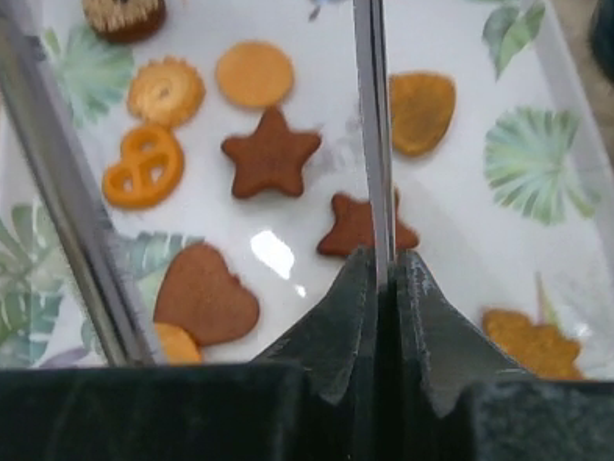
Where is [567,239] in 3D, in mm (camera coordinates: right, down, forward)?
(134, 5, 303)

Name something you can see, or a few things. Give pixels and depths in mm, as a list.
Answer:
- star biscuit (269,157): 309 mm

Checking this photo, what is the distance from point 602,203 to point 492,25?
12.6cm

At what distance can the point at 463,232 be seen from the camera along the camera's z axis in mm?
307

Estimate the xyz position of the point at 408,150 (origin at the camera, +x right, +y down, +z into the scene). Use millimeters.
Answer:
(52, -41, 312)

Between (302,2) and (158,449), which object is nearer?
(158,449)

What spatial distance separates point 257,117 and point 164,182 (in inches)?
2.33

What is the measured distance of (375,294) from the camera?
4.45 inches

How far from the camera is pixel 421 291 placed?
11.2 centimetres

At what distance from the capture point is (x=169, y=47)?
0.358 m

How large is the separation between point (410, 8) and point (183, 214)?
17.8cm

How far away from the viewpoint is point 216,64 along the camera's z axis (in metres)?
0.344

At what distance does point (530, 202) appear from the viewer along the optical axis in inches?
12.21

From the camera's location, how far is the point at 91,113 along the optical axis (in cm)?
34.7

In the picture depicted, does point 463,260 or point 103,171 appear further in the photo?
point 103,171

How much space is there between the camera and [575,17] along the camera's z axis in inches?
13.92

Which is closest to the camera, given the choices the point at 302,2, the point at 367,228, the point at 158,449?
the point at 158,449

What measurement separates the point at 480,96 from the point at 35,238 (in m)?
0.244
